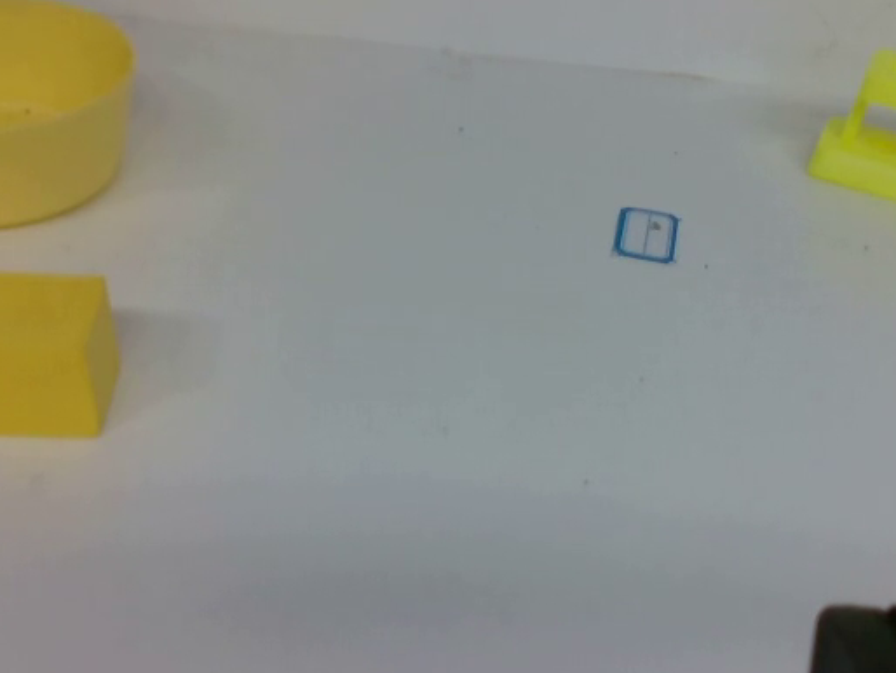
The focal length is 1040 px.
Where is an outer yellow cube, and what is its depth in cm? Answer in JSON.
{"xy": [39, 339], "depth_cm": 30.5}
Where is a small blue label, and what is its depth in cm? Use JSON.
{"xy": [645, 231], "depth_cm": 45.2}
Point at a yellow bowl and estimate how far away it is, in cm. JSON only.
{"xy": [27, 79], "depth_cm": 46.3}
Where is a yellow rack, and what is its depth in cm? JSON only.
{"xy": [867, 157], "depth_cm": 48.4}
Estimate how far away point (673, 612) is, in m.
0.30
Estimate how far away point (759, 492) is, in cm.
34.2
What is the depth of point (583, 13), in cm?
55.2
